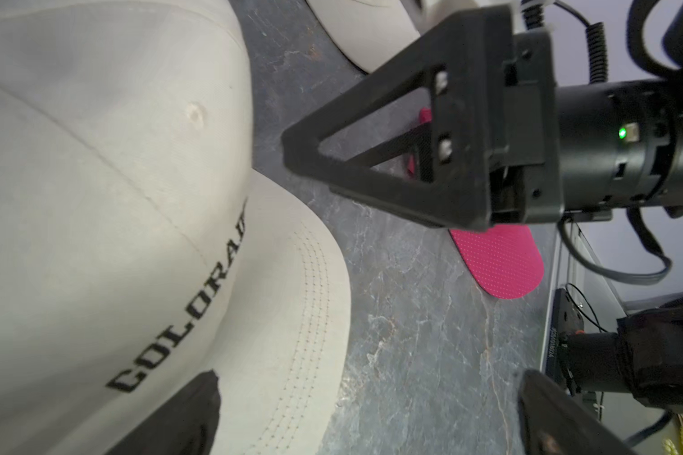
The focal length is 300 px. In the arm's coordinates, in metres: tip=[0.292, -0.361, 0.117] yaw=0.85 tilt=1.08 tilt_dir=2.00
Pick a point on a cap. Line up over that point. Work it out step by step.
Cap: at (62, 193)
Where the gripper would land: (255, 385)
Gap right in the image ≈ -0.086 m
Gap up in the image ≈ 0.043 m
Image right, in the arm's axes = (cos(yaw), sin(yaw)) = (cos(0.85), sin(0.85)) = (0.660, 0.751)
Image up, in the arm's axes = (-sin(yaw), cos(yaw)) = (-0.751, 0.660)
Move = gap right × image right + gap up × image up = -0.086 × (0.660, 0.751) + 0.043 × (-0.751, 0.660) = (-0.089, -0.036) m
Target = tip + move = (0.292, -0.361) + (-0.089, -0.036) = (0.203, -0.397) m
Distance to move = √((-0.089)² + (-0.036)²) = 0.096 m
Lined up to begin with (within 0.02 m)? 0.096 ≥ 0.02, so no
